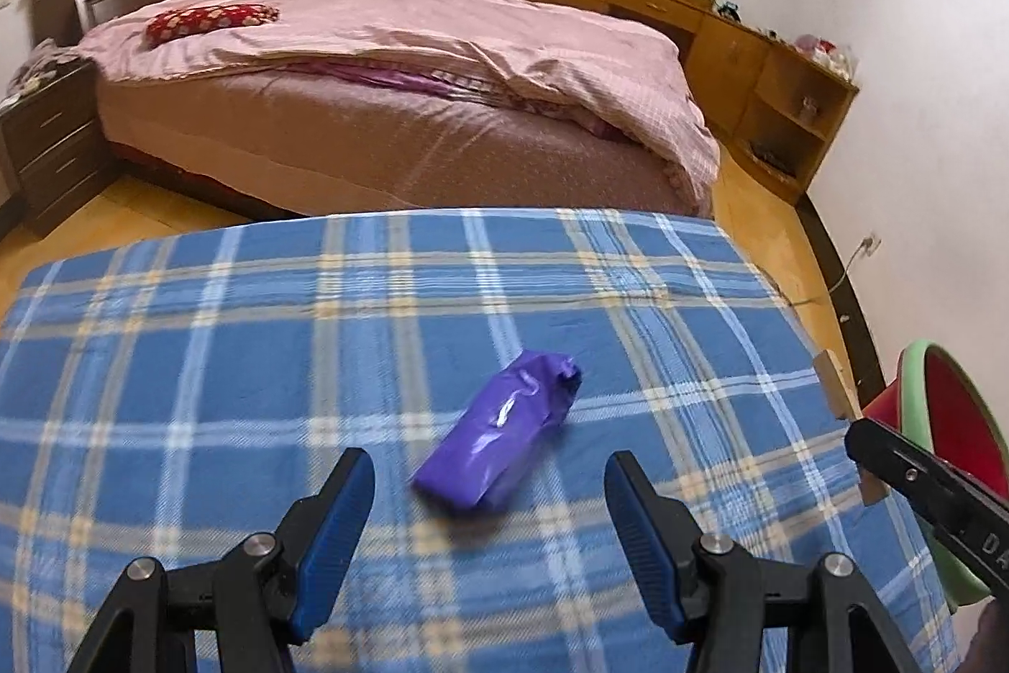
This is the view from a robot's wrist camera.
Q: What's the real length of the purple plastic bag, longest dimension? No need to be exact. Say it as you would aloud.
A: Seven centimetres.
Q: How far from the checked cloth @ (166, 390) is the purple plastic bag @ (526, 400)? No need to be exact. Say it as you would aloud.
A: Sixteen centimetres.
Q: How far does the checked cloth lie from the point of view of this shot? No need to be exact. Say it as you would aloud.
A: Sixteen centimetres.
